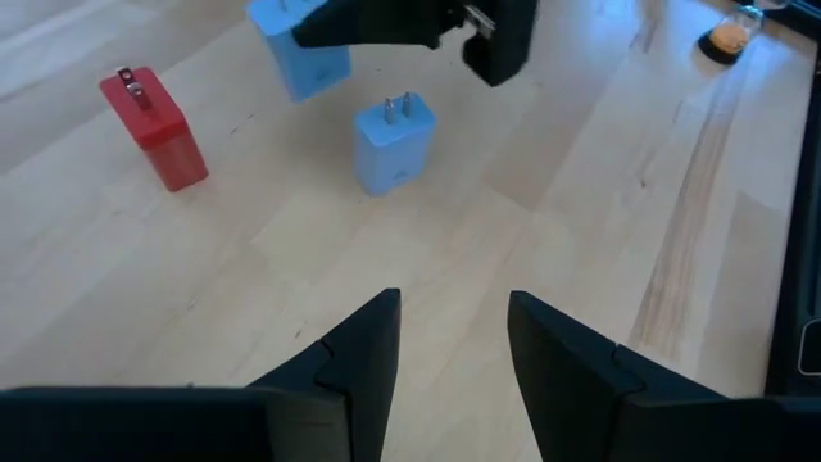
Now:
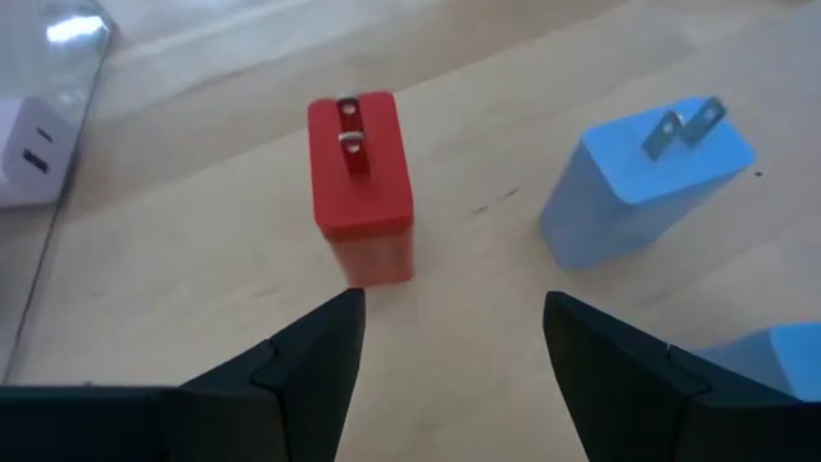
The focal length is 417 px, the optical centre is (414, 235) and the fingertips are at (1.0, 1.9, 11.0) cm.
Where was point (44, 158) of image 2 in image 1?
out of view
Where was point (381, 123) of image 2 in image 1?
[150, 83]
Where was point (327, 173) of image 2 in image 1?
[127, 112]
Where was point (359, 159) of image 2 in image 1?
[144, 99]
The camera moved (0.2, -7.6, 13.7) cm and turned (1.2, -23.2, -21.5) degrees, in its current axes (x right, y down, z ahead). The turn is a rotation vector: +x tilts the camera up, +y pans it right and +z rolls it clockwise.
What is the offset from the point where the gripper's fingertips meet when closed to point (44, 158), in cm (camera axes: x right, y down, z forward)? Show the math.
Match in image 1: out of view, so can't triangulate
Estimated depth ≈ 17.0 cm
Right of the camera ≈ -15.3 cm
Down from the camera ≈ -3.2 cm
Offset = (right, down, depth) - fingertips = (-15.3, -3.2, 17.0) - (1.0, 1.9, 11.0) = (-16.3, -5.1, 6.0) cm
If I closed now, would that point be between the fingertips? no
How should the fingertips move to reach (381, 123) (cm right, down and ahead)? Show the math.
Match in image 1: (150, 83)
Lens distortion: too large to triangulate
Estimated depth ≈ 12.7 cm
Right of the camera = (x - centre x) × depth / focal length = (381 - 414) × 12.7 / 417 = -1.0 cm
Down from the camera = (y - centre y) × depth / focal length = (123 - 235) × 12.7 / 417 = -3.4 cm
Offset = (right, down, depth) - fingertips = (-1.0, -3.4, 12.7) - (1.0, 1.9, 11.0) = (-2.0, -5.3, 1.7) cm
If I closed now, would that point be between the fingertips? no
